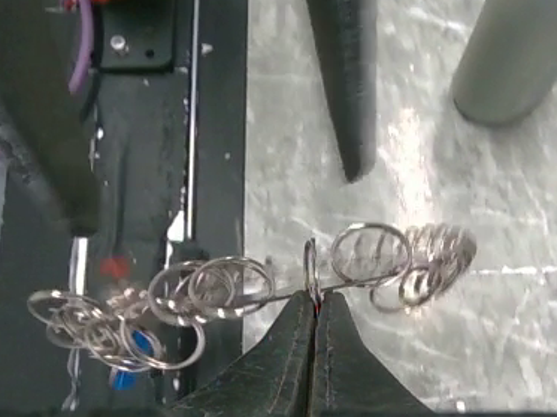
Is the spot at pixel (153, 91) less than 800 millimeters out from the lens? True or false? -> True.
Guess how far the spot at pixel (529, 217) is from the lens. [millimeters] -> 377 millimeters.
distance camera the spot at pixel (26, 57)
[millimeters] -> 109 millimeters.
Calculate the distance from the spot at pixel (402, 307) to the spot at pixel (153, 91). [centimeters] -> 22.6 centimeters.
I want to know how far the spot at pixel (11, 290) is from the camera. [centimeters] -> 38.3 centimeters.
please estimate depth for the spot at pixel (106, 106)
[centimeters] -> 42.0 centimeters.
